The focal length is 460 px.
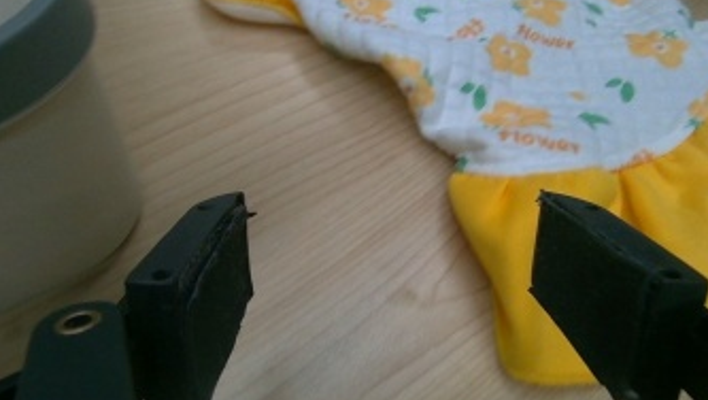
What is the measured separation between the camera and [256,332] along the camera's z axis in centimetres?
14.9

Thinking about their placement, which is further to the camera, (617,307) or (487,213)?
(487,213)

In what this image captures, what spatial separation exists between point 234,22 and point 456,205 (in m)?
0.154

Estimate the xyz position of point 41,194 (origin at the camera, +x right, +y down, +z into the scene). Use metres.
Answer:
(-0.081, -0.001, 0.117)

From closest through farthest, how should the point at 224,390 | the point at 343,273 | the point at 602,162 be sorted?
the point at 224,390 → the point at 343,273 → the point at 602,162

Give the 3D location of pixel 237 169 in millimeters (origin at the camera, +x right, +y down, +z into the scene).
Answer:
(-47, -12, 187)

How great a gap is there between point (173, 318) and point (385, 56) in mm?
165

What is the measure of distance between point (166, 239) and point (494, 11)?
0.218 metres

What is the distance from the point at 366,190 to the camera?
7.32 inches

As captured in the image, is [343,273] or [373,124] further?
[373,124]

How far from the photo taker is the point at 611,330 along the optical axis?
7.9cm

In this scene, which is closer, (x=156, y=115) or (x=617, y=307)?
(x=617, y=307)

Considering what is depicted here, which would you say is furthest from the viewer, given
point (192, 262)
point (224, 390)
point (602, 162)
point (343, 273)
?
point (602, 162)

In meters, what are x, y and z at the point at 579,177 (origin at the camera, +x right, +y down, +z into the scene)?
(0.088, -0.009, 0.182)

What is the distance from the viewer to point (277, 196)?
18.0 centimetres

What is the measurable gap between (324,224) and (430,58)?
88 millimetres

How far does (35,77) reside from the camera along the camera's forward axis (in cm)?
9.2

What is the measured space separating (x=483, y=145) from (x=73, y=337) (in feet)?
0.541

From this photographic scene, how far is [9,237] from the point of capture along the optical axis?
119mm

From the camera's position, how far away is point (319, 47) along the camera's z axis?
23.5 centimetres

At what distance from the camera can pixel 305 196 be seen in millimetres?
182

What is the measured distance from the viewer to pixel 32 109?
95mm

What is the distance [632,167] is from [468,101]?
7.3cm
